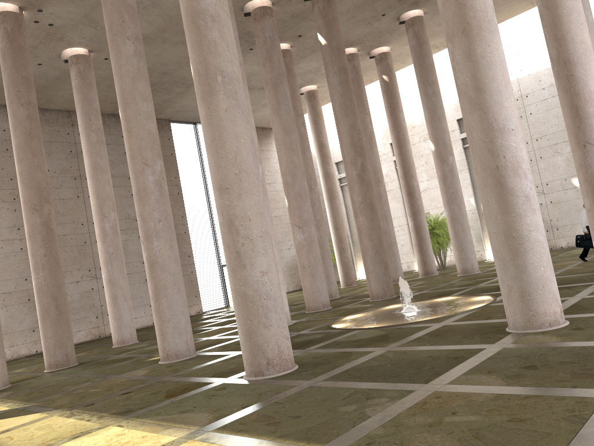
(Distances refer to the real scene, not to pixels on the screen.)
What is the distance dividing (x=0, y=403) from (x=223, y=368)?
465cm

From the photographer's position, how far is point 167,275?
11523 millimetres

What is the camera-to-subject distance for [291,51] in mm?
21256

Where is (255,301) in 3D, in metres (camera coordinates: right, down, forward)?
(-0.64, 1.20, 7.89)

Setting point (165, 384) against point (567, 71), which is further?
point (567, 71)

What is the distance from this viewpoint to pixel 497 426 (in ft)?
13.8

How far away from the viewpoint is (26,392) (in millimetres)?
10919

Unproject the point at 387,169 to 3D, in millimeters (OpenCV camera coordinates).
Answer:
(5221, -3086, 29588)

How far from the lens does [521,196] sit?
24.9 feet

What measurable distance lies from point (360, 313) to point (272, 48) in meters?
9.29

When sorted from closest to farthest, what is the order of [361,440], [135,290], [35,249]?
[361,440] → [35,249] → [135,290]

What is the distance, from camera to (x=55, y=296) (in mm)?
14236

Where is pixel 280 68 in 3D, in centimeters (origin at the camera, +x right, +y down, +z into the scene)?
(-55, -516, 1717)

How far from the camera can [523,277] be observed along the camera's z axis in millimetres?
7530

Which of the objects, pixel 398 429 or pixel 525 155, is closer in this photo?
pixel 398 429

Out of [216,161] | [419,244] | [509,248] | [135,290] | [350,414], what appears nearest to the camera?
[350,414]

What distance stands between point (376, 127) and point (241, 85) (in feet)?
73.5

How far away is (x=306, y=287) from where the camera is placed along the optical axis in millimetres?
16616

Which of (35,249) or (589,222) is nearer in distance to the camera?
(589,222)

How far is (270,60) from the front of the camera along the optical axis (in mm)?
17117

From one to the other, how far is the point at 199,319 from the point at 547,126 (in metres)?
18.1

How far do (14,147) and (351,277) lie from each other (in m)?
16.4

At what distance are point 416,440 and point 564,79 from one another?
9.05m
